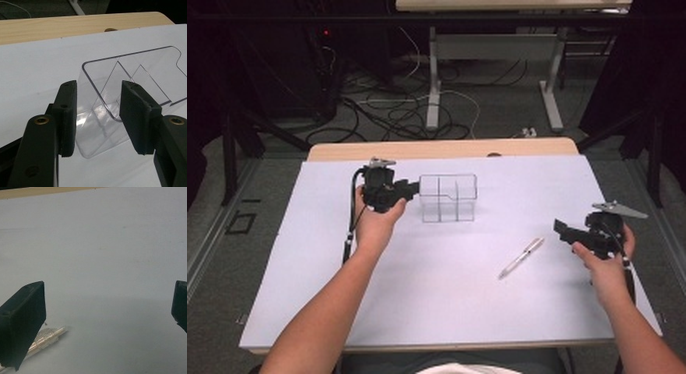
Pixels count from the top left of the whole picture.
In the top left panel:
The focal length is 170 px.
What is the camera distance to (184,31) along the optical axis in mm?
465

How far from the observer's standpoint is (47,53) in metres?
0.281

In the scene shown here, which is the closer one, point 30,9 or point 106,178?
point 106,178

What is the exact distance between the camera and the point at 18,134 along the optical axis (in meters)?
0.195

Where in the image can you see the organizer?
[140,74]

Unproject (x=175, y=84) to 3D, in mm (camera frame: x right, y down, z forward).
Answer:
(98, -11, 205)

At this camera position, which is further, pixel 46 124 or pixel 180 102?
pixel 180 102

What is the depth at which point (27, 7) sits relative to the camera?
4.612 feet

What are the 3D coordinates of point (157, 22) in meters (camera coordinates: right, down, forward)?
(0.184, -0.202, 0.489)

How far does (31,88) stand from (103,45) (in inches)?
6.69

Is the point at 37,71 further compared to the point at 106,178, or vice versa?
the point at 37,71

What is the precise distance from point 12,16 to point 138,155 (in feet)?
4.708

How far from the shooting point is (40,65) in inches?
10.29

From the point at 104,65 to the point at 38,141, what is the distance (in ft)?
0.381

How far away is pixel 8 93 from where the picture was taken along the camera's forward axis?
0.220 m

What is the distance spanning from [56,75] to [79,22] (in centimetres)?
18.7

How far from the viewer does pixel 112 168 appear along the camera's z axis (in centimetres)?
20.2

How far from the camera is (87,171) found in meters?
0.193
